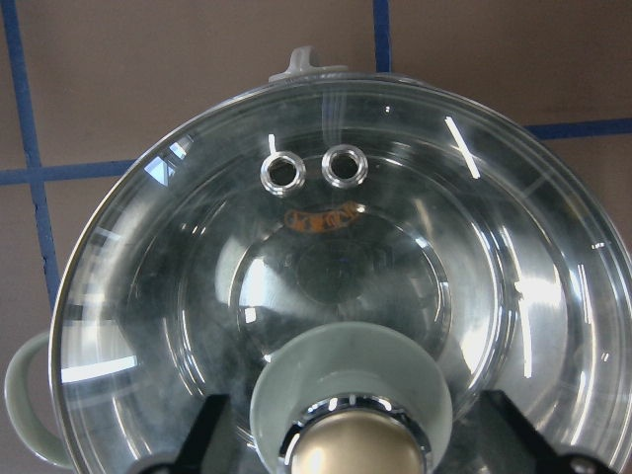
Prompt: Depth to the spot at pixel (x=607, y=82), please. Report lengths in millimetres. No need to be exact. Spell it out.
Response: two hundred ninety-six millimetres

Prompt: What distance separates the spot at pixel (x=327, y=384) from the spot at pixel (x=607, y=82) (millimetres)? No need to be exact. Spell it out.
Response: two hundred seventy-nine millimetres

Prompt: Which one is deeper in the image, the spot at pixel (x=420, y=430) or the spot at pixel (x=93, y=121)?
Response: the spot at pixel (x=93, y=121)

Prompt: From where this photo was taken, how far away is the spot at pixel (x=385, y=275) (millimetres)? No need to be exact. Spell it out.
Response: two hundred seventy-five millimetres

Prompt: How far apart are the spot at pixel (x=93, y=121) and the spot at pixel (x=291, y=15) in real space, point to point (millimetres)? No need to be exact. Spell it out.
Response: one hundred forty-nine millimetres

